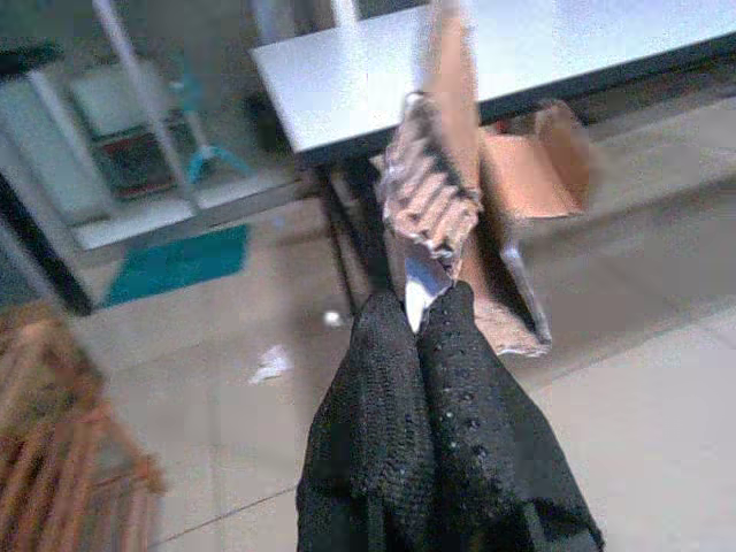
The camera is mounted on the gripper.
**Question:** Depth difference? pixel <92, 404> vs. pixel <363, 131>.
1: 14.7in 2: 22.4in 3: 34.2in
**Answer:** 1: 14.7in

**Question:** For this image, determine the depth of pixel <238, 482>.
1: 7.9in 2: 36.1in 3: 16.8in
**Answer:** 2: 36.1in

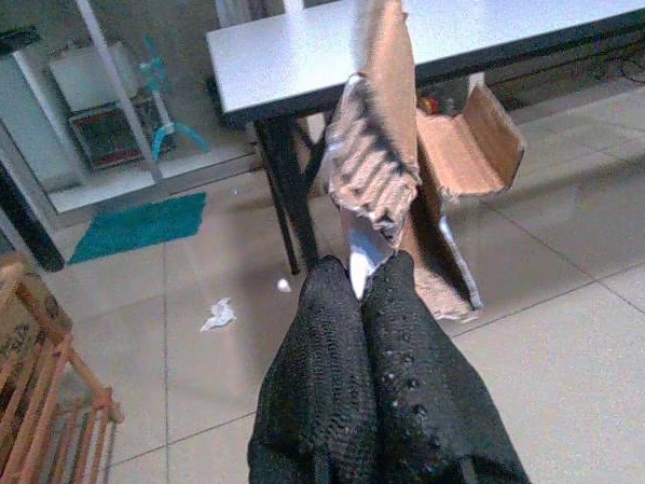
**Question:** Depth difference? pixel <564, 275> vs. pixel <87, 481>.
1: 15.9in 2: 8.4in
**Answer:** 2: 8.4in

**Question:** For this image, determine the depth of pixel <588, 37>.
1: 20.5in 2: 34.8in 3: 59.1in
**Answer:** 1: 20.5in

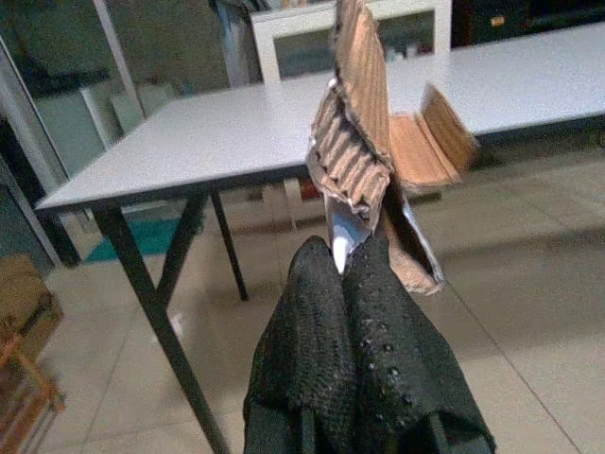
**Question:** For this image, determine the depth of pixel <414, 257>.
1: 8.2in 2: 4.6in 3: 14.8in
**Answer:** 2: 4.6in

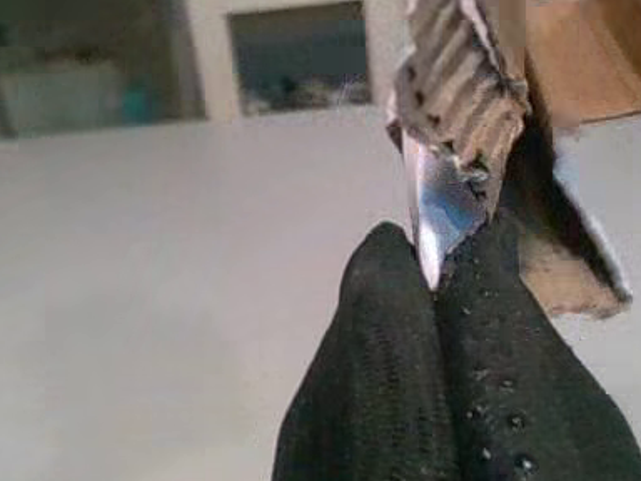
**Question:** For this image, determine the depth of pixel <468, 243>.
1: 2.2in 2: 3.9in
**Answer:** 2: 3.9in

